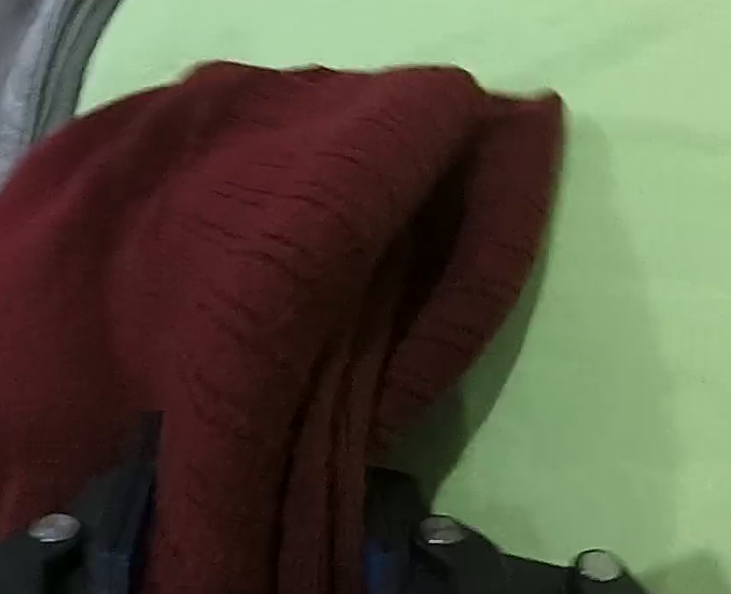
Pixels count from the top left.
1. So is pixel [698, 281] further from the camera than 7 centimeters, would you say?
yes
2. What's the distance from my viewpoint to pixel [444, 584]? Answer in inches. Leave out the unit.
2.9
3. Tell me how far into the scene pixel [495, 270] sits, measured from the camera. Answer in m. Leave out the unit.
0.132
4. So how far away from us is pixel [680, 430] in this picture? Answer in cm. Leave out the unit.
10.6
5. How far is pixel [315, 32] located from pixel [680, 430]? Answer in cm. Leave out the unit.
22.1
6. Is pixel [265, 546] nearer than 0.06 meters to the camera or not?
no
